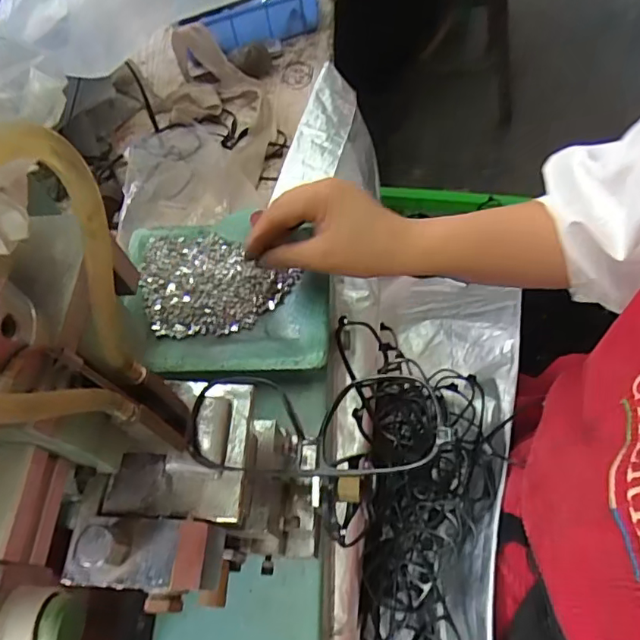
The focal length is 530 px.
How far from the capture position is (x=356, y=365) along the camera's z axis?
1.590 feet

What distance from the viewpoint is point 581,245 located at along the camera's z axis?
14.49 inches

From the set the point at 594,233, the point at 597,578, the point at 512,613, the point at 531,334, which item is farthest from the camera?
the point at 531,334

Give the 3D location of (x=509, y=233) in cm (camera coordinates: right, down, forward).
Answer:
(14.7, -6.7, 40.9)

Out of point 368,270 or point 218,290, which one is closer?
point 368,270

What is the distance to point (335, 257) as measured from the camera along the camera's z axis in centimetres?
39.7

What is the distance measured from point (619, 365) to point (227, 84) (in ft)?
1.871

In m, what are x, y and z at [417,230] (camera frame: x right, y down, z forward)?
(0.074, -0.068, 0.401)

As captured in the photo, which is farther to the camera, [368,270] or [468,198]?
[468,198]

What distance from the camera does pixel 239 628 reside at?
14.24 inches

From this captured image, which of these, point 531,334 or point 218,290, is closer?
point 218,290

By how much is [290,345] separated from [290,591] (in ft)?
0.589

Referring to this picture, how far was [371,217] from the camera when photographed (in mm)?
388

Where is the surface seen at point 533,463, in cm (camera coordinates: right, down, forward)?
(14.5, 9.7, 35.9)

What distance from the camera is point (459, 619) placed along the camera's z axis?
1.385 ft

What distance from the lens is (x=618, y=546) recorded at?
262 millimetres

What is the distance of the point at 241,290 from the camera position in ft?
1.511

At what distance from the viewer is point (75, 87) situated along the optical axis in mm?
545

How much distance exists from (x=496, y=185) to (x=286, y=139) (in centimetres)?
114.5

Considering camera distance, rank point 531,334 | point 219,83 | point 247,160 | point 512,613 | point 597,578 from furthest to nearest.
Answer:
1. point 531,334
2. point 219,83
3. point 247,160
4. point 512,613
5. point 597,578

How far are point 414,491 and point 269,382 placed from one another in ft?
0.528

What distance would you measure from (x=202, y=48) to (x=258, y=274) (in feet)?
1.202

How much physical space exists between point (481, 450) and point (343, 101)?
412mm
